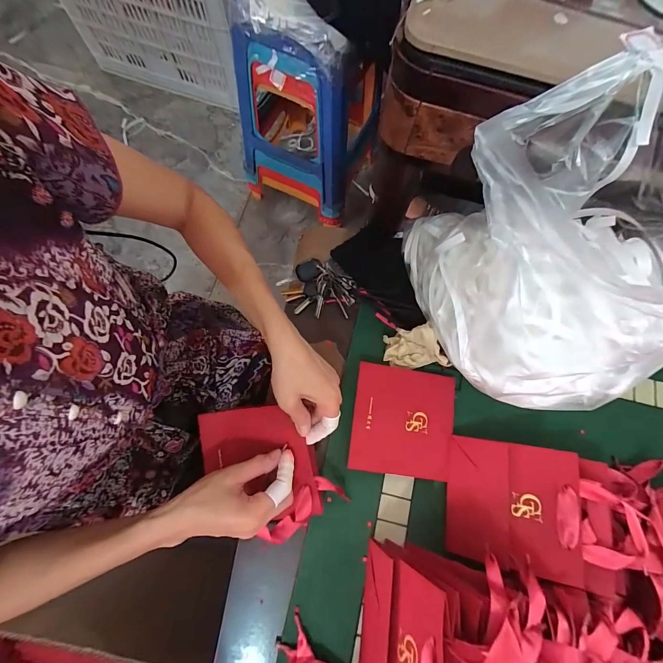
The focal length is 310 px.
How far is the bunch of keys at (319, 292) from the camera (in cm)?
48.7
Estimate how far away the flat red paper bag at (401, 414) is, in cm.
43.0
